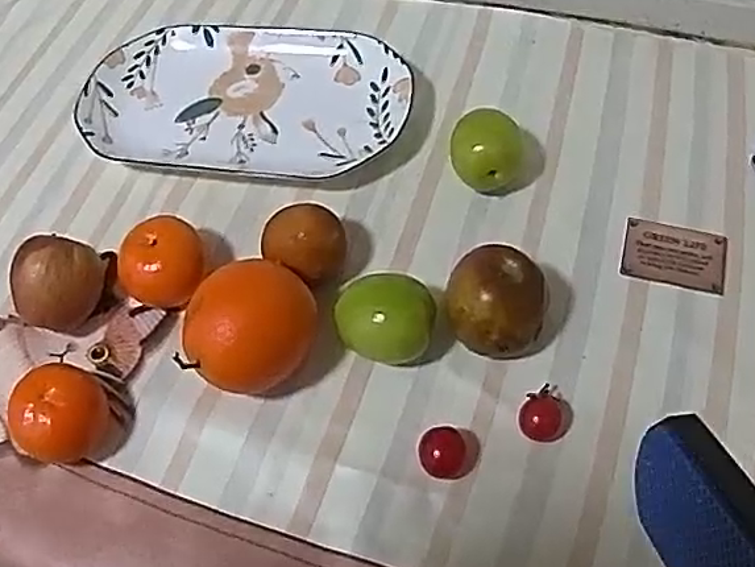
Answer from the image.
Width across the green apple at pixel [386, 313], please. I'd say 2.3 in.
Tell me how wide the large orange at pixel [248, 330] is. About 2.9 in across.
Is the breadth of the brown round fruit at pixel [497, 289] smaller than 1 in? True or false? false
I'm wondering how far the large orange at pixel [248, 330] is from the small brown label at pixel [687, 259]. The distance is about 11.7 in.
